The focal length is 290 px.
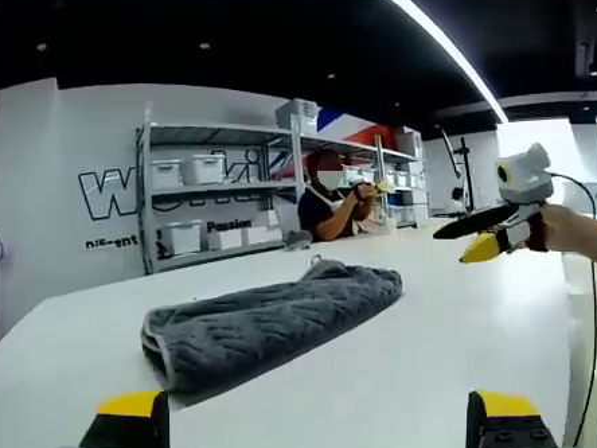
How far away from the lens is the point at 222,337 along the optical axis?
9.62 inches

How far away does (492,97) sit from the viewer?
3653 millimetres

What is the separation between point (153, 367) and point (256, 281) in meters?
0.435

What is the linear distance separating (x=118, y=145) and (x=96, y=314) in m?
2.747

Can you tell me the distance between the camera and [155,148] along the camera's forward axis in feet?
9.077

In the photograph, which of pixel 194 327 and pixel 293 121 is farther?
pixel 293 121

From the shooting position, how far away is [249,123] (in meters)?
3.689

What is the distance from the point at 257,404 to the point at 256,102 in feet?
13.403

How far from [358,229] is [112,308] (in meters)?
1.520

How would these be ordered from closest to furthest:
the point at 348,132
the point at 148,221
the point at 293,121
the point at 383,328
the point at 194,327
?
the point at 194,327 → the point at 383,328 → the point at 148,221 → the point at 293,121 → the point at 348,132

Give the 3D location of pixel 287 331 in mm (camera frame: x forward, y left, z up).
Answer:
(269, 13, -106)

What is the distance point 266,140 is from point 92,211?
221.4 cm

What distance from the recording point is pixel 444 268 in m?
0.587

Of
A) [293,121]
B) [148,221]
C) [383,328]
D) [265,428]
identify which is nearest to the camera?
[265,428]

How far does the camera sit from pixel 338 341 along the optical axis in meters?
0.295

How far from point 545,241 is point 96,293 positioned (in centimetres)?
117.0

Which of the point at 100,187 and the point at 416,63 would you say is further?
the point at 416,63

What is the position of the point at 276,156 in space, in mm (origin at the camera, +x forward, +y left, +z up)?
(3971, 325, 959)

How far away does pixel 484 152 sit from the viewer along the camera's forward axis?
5.241 meters

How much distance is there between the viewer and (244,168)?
3670mm

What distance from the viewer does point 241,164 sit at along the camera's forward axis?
11.948 feet

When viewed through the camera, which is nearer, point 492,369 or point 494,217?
point 492,369

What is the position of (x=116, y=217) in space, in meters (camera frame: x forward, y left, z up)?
(2.516, 1.892, 0.142)
